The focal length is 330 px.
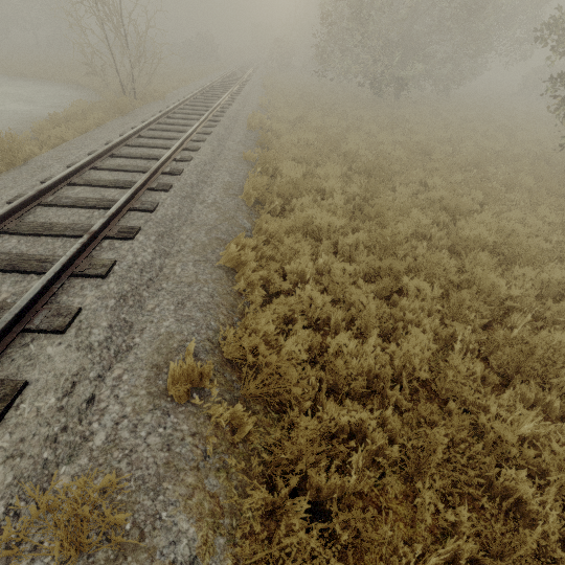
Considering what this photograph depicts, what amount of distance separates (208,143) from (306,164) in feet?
9.74

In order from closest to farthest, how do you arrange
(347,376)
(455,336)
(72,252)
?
(347,376) → (72,252) → (455,336)

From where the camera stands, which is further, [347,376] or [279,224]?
[279,224]

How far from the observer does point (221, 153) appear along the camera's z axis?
9.63m

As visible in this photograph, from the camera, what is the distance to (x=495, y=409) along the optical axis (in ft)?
11.8

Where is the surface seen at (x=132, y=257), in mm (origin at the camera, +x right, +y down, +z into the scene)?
(-2135, -361, 4740)

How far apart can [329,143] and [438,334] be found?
8.73 metres

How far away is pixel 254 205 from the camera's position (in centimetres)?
738

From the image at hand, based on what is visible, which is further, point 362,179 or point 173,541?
point 362,179

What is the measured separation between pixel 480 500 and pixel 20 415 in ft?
13.5

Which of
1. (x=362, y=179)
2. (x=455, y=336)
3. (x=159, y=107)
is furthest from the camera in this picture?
(x=159, y=107)

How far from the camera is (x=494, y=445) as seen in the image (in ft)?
11.0

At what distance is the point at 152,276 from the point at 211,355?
1588 mm

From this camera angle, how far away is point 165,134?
10.3 m

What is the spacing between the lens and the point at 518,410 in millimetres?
3694

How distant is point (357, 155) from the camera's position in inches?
453

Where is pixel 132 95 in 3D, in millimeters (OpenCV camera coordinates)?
(-7707, -9615, 16773)

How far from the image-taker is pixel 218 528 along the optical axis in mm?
2630

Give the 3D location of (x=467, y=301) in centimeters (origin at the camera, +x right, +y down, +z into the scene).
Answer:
(259, 26, 473)

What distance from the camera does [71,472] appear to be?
262cm

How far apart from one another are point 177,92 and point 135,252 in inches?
691

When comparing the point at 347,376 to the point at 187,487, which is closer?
the point at 187,487
